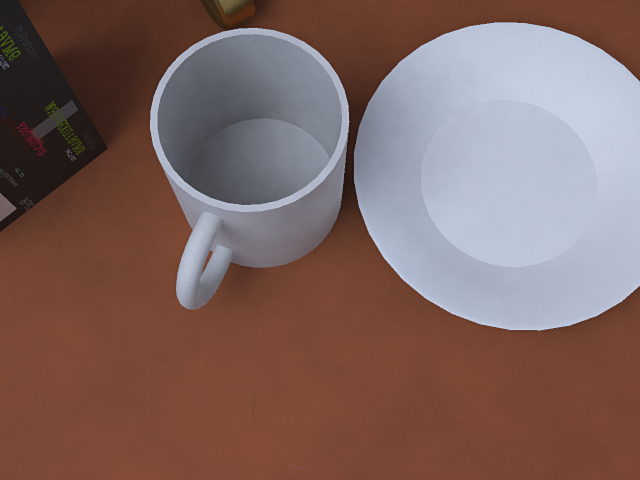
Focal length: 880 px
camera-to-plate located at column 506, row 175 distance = 18 inches
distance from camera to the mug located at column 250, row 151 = 18 inches
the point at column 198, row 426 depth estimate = 17 inches
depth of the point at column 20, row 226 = 18 inches
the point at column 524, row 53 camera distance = 18 inches
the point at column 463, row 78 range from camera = 18 inches
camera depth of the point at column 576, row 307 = 17 inches
